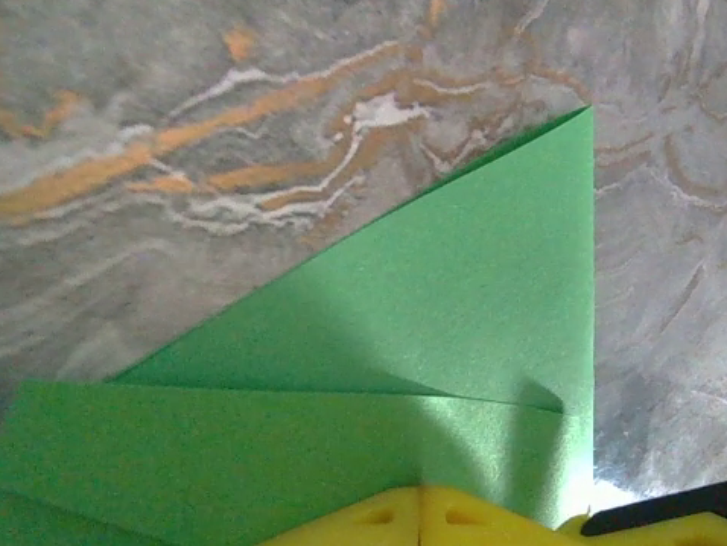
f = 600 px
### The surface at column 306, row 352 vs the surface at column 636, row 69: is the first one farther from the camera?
No

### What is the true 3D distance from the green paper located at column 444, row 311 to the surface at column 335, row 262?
2.2 cm

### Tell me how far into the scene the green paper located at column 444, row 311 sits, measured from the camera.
8.4 cm

